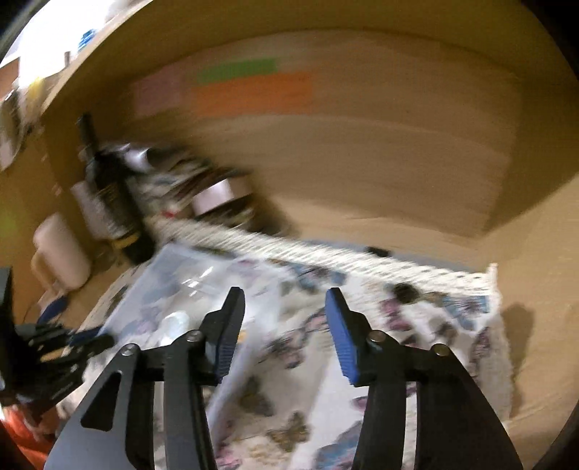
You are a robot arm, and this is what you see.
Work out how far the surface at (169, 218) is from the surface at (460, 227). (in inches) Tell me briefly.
Around 19.5 inches.
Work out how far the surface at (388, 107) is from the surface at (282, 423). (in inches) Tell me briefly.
Around 15.2 inches.
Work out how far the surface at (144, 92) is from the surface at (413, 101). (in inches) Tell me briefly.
Around 19.0 inches.
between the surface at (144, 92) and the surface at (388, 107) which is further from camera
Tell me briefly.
Probably the surface at (144, 92).
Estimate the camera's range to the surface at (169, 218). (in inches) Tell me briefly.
About 13.7 inches.
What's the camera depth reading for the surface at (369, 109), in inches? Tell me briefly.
9.6 inches or so.
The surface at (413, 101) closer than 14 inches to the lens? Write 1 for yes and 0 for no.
1
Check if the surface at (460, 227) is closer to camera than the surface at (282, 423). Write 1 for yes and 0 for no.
0
